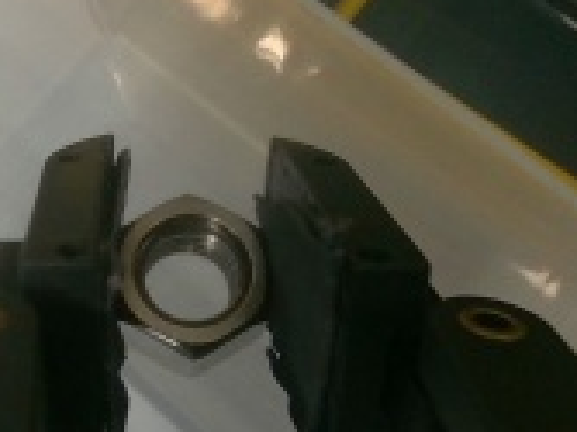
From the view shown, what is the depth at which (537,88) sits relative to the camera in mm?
179

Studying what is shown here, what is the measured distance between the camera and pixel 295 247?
9.0 centimetres

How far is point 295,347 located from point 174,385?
0.313ft

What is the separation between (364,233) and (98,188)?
3.1 centimetres

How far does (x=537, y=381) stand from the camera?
70 millimetres

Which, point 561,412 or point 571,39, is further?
point 571,39

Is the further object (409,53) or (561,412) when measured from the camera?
(409,53)

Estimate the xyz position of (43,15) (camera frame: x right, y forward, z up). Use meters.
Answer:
(-0.064, 0.187, 0.053)

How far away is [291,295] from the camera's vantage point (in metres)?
0.09

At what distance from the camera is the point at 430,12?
0.591 feet

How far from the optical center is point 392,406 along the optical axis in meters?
0.08

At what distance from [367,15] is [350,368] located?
0.12m

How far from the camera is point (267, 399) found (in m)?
0.18

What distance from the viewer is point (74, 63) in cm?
18.6

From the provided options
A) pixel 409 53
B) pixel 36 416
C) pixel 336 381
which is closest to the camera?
pixel 36 416

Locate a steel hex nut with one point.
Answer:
[188,274]

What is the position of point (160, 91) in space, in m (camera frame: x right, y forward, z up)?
(-0.032, 0.188, 0.032)
